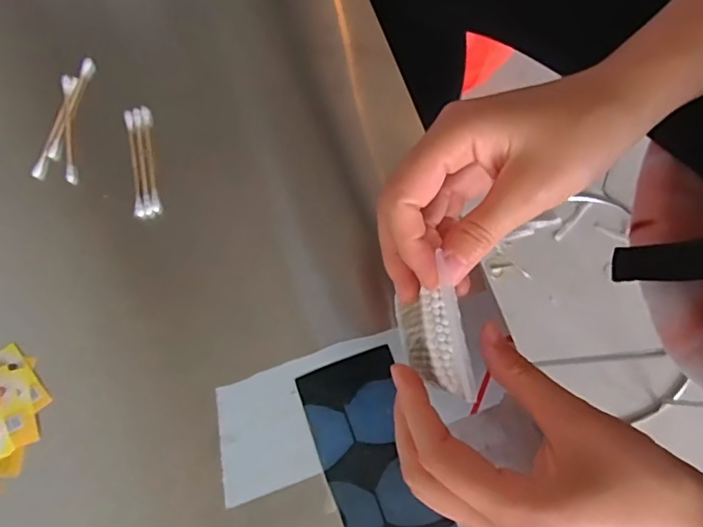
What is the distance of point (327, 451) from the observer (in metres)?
0.31

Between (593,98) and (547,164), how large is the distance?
0.111 feet

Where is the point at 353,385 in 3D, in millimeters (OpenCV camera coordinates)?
(1, 74, 318)

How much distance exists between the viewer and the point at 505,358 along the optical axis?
24.6cm

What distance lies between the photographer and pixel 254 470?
0.30 meters

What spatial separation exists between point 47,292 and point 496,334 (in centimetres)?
46.8

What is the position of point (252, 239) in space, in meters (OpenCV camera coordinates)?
(-0.119, -0.028, 0.632)

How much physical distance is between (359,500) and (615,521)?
0.14 metres

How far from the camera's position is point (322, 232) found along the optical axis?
2.146 feet

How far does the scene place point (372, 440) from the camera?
31.2 cm

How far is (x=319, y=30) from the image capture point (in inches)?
22.57

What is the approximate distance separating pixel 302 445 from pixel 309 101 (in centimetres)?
43.2

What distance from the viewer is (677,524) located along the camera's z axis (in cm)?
21.6

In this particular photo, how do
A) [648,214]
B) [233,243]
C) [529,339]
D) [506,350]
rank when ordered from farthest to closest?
[529,339] > [233,243] > [648,214] > [506,350]

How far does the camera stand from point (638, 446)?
0.23m

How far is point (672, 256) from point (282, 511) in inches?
11.32

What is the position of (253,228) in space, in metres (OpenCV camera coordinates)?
(-0.119, -0.043, 0.634)

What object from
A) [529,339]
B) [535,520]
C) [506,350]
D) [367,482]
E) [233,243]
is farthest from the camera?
[529,339]

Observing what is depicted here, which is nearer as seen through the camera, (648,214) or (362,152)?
(648,214)

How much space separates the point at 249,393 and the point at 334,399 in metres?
0.05

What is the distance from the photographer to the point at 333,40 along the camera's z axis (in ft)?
1.90

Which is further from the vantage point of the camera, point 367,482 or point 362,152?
point 362,152

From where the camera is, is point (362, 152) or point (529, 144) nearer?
point (529, 144)
